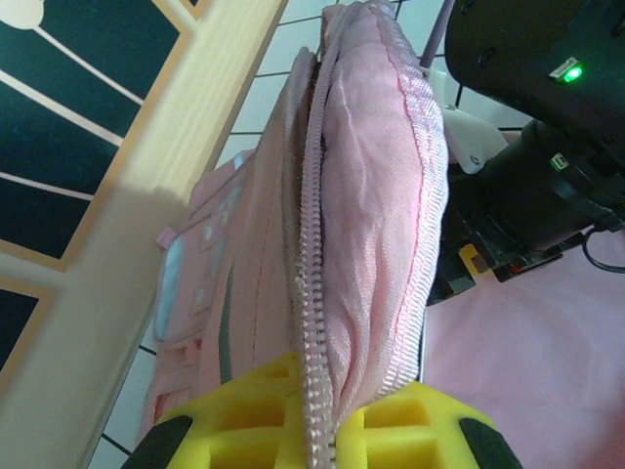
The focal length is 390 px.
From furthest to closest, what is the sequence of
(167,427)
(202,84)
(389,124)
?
(202,84), (389,124), (167,427)

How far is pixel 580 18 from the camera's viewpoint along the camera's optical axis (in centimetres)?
10.1

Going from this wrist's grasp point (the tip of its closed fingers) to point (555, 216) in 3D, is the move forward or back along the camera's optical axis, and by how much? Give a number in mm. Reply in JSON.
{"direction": "forward", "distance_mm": 84}

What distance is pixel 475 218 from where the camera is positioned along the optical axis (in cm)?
19.5

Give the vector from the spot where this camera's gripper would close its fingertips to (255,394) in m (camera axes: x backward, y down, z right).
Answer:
(0.021, -0.005, -0.012)

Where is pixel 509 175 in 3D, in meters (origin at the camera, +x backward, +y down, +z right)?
(-0.190, -0.030, 0.098)

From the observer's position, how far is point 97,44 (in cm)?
40.4

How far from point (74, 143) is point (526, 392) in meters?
0.461

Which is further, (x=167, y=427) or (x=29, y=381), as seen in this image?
(x=29, y=381)

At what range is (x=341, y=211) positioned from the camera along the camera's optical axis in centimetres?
7.7

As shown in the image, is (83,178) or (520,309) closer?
(520,309)

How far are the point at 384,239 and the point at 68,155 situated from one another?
42.6cm

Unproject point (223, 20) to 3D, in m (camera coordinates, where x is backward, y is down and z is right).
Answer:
(-0.533, -0.301, -0.122)

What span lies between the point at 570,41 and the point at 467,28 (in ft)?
0.128

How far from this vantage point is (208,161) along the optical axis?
21.14 inches

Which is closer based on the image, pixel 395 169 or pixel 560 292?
pixel 395 169

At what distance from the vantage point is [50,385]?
406 millimetres

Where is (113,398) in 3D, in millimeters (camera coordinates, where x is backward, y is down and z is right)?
(-446, 188, -229)

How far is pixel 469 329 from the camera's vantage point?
0.919 feet

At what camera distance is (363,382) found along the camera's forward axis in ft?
0.214

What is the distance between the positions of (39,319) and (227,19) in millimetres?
446

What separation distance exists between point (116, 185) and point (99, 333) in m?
0.172

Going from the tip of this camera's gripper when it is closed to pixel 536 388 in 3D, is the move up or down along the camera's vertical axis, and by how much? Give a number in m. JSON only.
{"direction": "down", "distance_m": 0.065}

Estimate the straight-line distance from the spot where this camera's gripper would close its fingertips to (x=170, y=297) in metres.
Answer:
0.353

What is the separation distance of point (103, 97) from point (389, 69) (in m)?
0.424

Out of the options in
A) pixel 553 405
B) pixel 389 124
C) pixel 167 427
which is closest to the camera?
pixel 167 427

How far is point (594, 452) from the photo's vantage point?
228mm
